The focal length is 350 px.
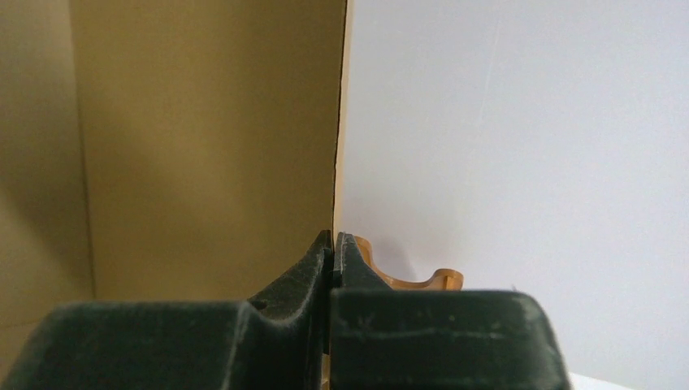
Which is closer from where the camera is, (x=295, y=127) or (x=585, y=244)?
(x=295, y=127)

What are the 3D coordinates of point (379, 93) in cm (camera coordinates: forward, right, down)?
(43.7, 3.6, -12.4)

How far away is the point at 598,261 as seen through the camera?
492 millimetres

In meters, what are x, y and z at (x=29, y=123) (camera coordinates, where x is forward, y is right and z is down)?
(0.187, -0.173, -0.038)

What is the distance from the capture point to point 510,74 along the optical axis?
1.257 feet

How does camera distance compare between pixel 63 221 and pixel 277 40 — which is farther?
pixel 63 221

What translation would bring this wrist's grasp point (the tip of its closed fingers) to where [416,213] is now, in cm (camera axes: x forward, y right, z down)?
(37.6, 10.3, 1.1)

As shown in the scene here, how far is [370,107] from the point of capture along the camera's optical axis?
0.452 m

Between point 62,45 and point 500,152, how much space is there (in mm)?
420

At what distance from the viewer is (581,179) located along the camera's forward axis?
1.415 feet

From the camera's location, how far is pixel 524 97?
1.289 feet

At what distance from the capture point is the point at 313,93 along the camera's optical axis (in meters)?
0.175

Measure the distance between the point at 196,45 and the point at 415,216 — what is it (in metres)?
0.405

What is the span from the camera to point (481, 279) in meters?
0.559

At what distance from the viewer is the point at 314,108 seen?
17.6 cm

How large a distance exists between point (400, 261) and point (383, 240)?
48mm

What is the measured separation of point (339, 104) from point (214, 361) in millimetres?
152

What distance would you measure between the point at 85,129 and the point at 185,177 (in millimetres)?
68

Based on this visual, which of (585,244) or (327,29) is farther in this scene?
(585,244)

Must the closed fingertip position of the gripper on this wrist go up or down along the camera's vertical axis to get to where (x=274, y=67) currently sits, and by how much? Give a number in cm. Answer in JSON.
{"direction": "up", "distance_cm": 8.2}

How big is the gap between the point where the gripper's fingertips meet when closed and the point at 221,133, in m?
0.091

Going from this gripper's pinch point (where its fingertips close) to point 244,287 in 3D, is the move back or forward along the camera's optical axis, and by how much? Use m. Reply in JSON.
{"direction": "forward", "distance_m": 0.056}

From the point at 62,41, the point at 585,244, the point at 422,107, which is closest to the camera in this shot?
the point at 62,41

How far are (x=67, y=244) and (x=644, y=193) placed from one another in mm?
571

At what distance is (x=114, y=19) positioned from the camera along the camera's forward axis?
189 millimetres

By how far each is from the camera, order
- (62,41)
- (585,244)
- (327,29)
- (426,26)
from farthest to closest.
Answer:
1. (585,244)
2. (426,26)
3. (62,41)
4. (327,29)

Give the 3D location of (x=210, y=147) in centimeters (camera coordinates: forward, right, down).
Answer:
(19.2, -7.6, -2.5)
